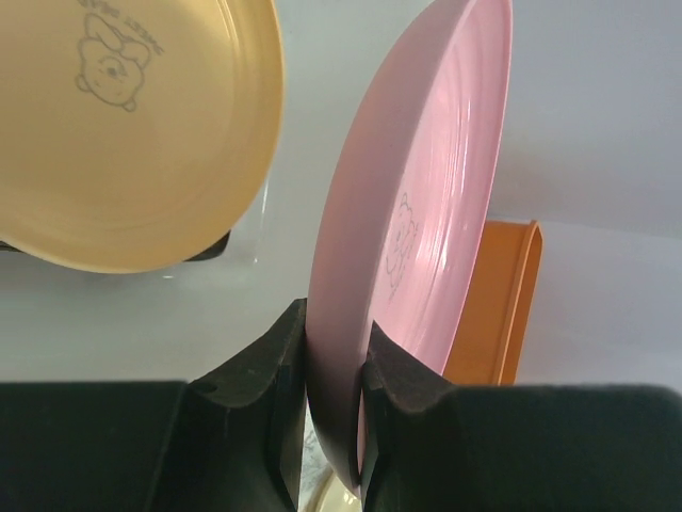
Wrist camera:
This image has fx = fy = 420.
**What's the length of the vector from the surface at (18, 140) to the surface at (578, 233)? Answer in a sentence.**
Measured point to point, the surface at (18, 140) and the surface at (578, 233) are 39.6 inches apart.

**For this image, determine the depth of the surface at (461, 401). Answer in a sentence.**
The distance from the camera to the surface at (461, 401) is 1.3 inches.

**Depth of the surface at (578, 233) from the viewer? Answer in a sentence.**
The distance between the lens and the surface at (578, 233) is 36.0 inches.

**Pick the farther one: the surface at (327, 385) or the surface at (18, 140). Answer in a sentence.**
Depth comparison of the surface at (327, 385) and the surface at (18, 140): the farther is the surface at (18, 140).

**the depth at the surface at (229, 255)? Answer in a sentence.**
The distance from the camera to the surface at (229, 255) is 13.1 inches.

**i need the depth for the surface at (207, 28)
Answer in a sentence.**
The camera is separated from the surface at (207, 28) by 8.7 inches.

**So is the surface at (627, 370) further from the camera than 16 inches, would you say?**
yes

